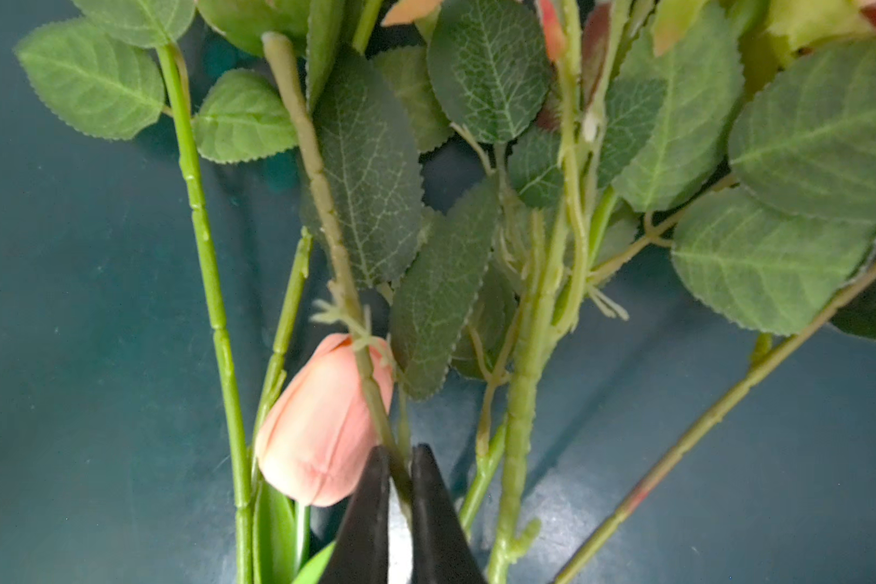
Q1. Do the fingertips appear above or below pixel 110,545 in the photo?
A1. Above.

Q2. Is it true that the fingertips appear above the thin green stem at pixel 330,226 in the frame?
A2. No.

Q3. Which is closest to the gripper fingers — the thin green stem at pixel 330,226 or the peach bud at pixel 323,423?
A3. The peach bud.

